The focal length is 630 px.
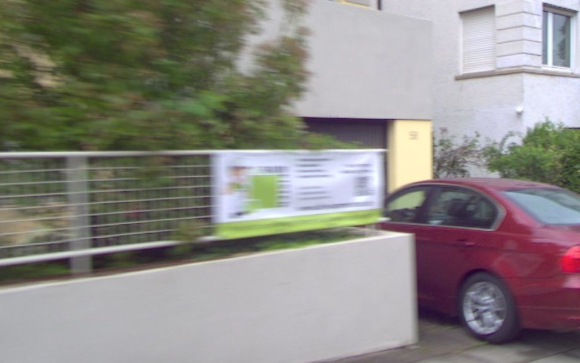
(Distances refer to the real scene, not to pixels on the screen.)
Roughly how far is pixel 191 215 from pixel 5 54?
5.28 ft

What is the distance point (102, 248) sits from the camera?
3964 millimetres

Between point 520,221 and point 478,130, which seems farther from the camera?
point 478,130

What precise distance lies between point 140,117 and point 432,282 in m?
3.23

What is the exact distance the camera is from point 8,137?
14.4ft

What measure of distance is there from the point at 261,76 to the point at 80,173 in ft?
6.16

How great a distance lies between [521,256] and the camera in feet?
16.8

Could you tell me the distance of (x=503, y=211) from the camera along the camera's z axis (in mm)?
5415

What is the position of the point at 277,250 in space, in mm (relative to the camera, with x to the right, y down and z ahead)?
(-79, 474, 4518)

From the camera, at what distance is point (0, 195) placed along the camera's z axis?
372 cm

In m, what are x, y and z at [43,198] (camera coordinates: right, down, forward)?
(-1.52, 0.10, 4.12)

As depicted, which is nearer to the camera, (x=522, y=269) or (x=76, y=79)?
(x=76, y=79)

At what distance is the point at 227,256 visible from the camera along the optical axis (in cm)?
433

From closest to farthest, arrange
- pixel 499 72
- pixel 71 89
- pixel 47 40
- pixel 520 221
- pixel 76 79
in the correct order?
pixel 71 89, pixel 76 79, pixel 47 40, pixel 520 221, pixel 499 72

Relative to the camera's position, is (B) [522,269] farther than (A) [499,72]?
No

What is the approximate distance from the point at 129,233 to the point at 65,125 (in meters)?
0.77

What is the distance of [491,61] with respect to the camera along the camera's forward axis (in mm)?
15298

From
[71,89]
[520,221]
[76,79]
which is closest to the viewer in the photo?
[71,89]

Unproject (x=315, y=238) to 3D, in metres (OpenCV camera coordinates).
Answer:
(0.21, 0.43, 4.93)

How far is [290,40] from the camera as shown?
205 inches

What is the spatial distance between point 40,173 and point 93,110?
0.52 metres

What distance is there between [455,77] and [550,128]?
2962 millimetres

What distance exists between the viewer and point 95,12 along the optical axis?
4.17 m
